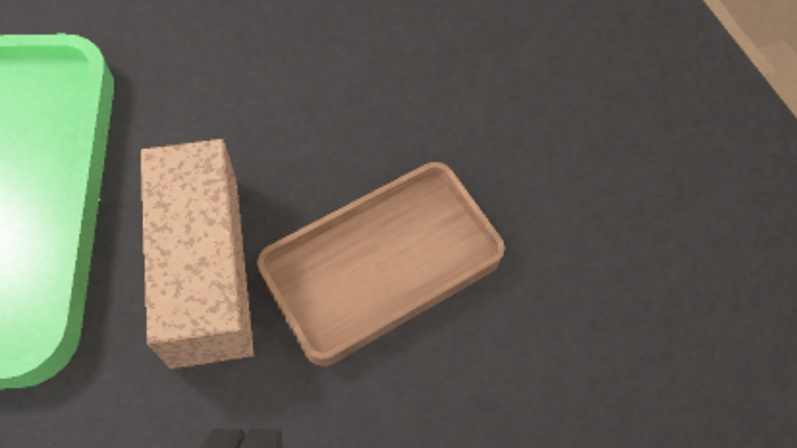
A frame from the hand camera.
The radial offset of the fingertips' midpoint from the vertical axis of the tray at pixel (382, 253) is 10.1 cm.
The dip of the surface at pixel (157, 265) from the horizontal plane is 1 degree.
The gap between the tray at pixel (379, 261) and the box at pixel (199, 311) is 0.6 cm.
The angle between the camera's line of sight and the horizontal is 64 degrees.
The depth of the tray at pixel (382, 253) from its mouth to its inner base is 0.8 cm.
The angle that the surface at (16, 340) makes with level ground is 0 degrees.
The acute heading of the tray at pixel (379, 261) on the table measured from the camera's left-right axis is 32 degrees.
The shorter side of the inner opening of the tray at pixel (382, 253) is 4.6 cm.
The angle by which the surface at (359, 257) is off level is 0 degrees.
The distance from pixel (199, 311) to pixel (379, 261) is 7.7 cm.
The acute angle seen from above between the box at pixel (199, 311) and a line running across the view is 80 degrees.
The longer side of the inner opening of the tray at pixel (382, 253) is 8.4 cm.
